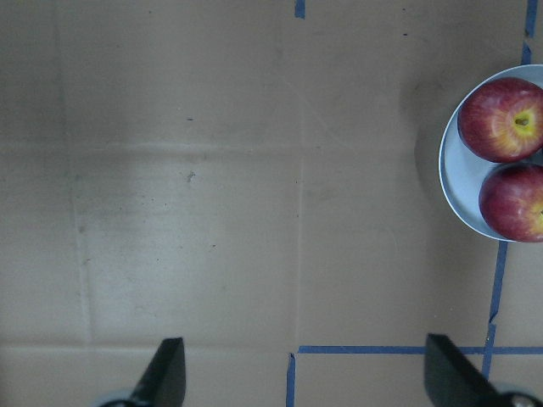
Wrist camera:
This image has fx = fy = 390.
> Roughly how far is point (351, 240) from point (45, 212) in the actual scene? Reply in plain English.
I'd say 344 millimeters.
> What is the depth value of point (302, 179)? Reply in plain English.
Depth: 428 millimeters.
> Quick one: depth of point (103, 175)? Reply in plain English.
Approximately 428 millimeters.
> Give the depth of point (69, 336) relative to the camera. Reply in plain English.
It's 466 millimeters away.
